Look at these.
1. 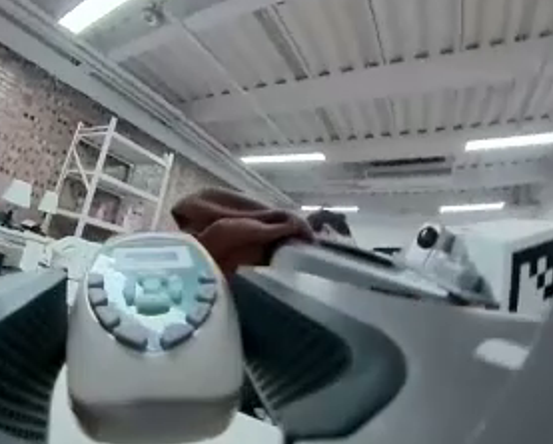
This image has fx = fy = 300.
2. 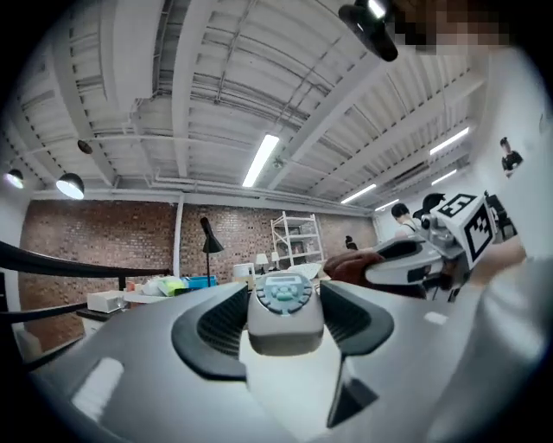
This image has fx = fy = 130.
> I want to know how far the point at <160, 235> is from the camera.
Estimated at 205 centimeters.
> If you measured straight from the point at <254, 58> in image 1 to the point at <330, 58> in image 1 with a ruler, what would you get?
It's about 78 centimeters.
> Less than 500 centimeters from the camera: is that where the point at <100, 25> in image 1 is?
yes
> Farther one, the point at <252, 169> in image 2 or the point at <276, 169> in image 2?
Farther: the point at <276, 169> in image 2
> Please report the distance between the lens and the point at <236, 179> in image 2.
The depth is 298 centimeters.
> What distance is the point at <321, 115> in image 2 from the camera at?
156 centimeters.
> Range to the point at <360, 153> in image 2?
Depth: 260 centimeters.
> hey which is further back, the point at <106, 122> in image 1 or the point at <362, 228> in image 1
I think the point at <362, 228> in image 1.
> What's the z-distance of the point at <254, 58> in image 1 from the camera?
Around 294 centimeters.
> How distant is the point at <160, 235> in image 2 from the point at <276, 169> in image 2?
Estimated: 274 centimeters.
